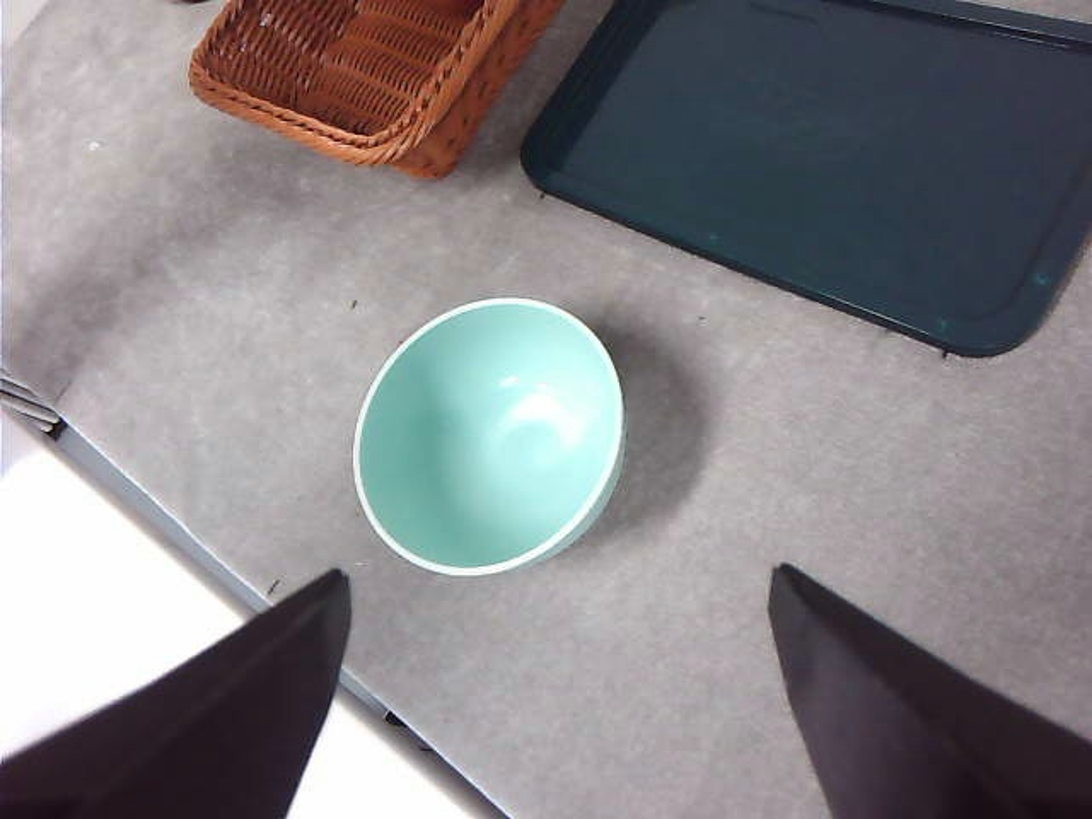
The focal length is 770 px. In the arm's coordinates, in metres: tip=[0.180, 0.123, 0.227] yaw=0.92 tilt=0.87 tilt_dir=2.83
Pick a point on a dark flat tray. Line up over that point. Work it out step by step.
Dark flat tray: at (819, 156)
Spot straight below the gripper: (753, 696)
Error right in the picture ≈ 0.057 m
Error up in the picture ≈ 0.237 m
Picture right, in the arm's axes = (cos(yaw), sin(yaw)) = (cos(0.92), sin(0.92)) = (0.606, 0.796)
Picture up, in the arm's axes = (-sin(yaw), cos(yaw)) = (-0.796, 0.606)
Move = error right · picture right + error up · picture up = 0.057 · (0.606, 0.796) + 0.237 · (-0.796, 0.606) = (-0.154, 0.189) m
New position = tip + move = (0.180, 0.123) + (-0.154, 0.189) = (0.026, 0.312) m
Length of the move = √((-0.154)² + 0.189²) = 0.244 m
Lined up to begin with (within 0.02 m)? 0.244 ≥ 0.02, so no
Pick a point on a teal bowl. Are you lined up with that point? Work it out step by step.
Teal bowl: at (487, 434)
Spot straight below the gripper: (753, 696)
Error right in the picture ≈ -0.110 m
Error up in the picture ≈ 0.118 m
Picture right, in the arm's axes = (cos(yaw), sin(yaw)) = (cos(0.92), sin(0.92)) = (0.606, 0.796)
Picture up, in the arm's axes = (-sin(yaw), cos(yaw)) = (-0.796, 0.606)
Move = error right · picture right + error up · picture up = -0.110 · (0.606, 0.796) + 0.118 · (-0.796, 0.606) = (-0.161, -0.016) m
New position = tip + move = (0.180, 0.123) + (-0.161, -0.016) = (0.019, 0.107) m
Length of the move = √((-0.161)² + (-0.016)²) = 0.162 m
Lined up (within 0.02 m)? 0.162 ≥ 0.02, so no
